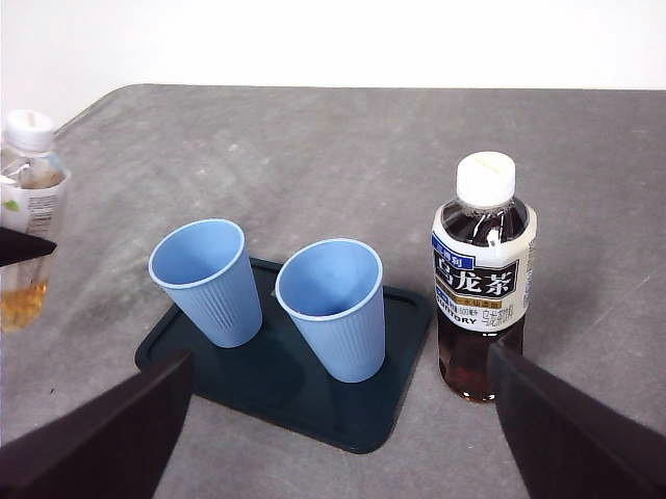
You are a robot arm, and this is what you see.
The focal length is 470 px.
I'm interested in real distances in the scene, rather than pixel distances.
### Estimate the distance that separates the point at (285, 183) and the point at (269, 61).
Roughly 0.306 metres.

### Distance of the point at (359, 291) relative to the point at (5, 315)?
Roughly 0.272 metres.

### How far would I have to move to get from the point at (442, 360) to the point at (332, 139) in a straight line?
About 0.415 metres, straight-line.

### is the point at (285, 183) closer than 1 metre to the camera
Yes.

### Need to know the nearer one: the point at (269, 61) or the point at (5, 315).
The point at (5, 315).

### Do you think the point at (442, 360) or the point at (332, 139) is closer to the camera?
The point at (442, 360) is closest.

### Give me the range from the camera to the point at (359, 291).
It's roughly 0.402 metres from the lens.

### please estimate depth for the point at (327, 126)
0.721 metres, roughly.

